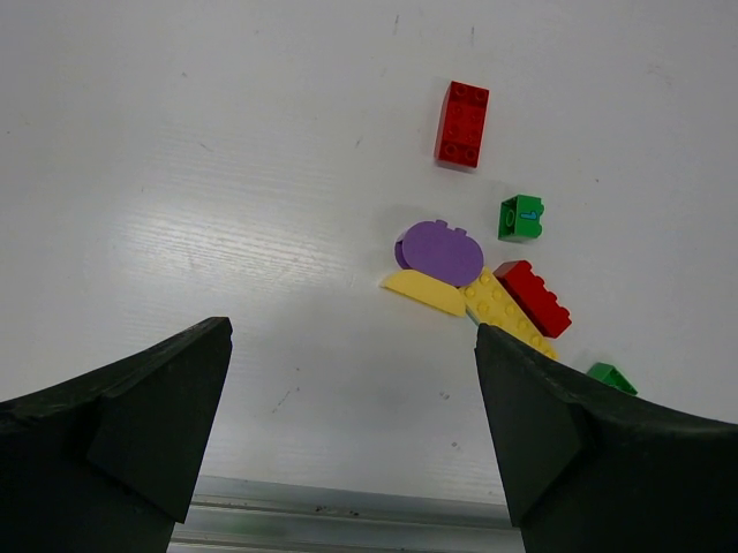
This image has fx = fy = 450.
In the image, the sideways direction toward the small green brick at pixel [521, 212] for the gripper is right.
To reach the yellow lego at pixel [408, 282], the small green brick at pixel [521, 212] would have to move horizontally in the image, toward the left.
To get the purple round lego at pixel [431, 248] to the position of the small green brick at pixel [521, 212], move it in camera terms 3 inches right, 1 inch up and 0 inches forward.
